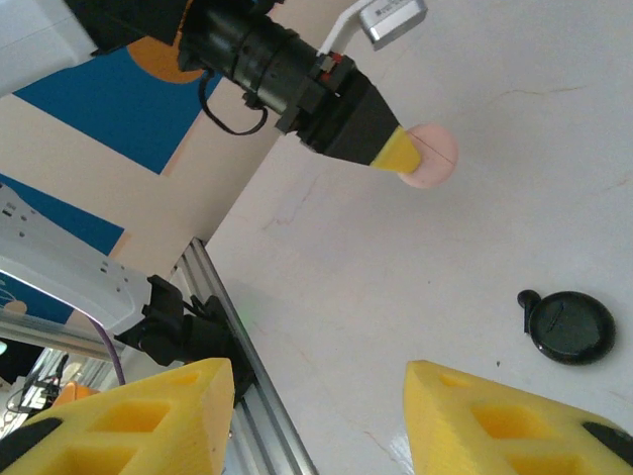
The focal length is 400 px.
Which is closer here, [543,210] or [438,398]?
[438,398]

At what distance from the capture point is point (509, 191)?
0.353m

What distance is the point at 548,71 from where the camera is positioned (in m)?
0.378

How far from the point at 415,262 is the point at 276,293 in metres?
0.215

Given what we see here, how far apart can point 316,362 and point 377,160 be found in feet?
0.794

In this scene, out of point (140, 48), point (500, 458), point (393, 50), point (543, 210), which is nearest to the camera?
point (500, 458)

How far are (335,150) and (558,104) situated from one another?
0.733 feet

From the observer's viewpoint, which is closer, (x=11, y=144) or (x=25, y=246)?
(x=25, y=246)

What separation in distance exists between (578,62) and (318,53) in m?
0.253

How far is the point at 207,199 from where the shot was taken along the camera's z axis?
796mm

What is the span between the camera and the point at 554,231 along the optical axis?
31.0 cm

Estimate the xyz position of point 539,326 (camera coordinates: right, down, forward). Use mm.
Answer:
(153, 61, 271)

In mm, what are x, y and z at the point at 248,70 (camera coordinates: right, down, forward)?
(-49, -121, 283)

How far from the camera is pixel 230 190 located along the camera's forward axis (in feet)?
2.666

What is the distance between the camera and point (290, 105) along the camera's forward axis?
0.864 ft

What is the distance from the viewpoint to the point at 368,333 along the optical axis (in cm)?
39.6

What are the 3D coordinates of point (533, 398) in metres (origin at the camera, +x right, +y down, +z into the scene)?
(0.039, 0.029, 0.071)

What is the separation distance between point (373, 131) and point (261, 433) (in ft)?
1.151

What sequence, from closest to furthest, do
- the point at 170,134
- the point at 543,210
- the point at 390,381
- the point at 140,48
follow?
the point at 543,210, the point at 390,381, the point at 140,48, the point at 170,134

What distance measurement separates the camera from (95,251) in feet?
1.492

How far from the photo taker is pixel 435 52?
0.514 m

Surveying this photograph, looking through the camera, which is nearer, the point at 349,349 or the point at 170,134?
the point at 349,349

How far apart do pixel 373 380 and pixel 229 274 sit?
348mm
